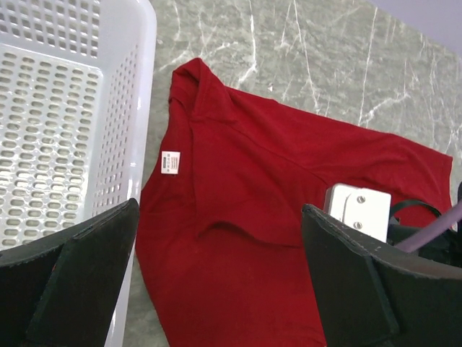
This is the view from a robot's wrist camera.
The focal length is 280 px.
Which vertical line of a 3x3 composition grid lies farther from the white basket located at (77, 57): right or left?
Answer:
right
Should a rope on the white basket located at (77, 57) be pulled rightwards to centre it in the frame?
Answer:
yes
